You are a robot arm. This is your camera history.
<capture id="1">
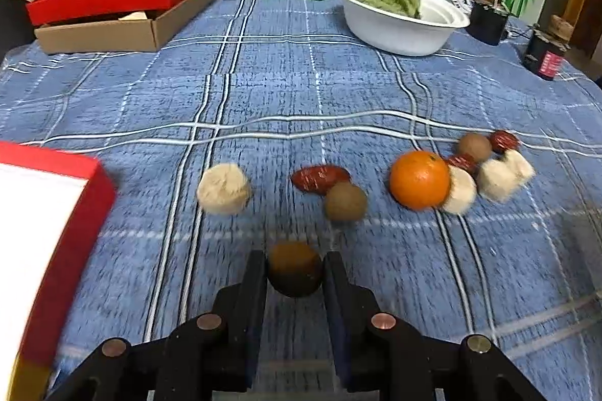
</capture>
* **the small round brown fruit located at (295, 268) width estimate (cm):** 2.0
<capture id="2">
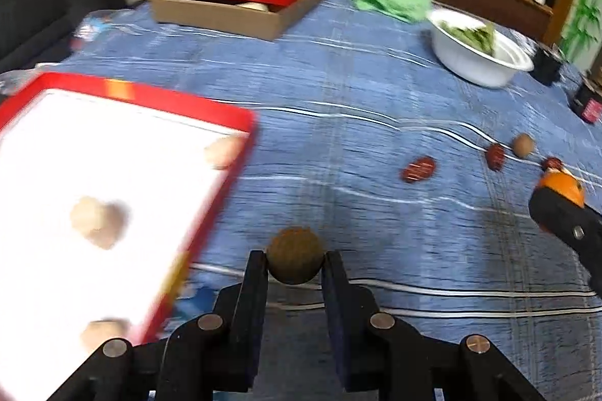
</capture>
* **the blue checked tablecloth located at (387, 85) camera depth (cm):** 30.1
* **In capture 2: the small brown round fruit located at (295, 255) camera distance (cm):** 11.4
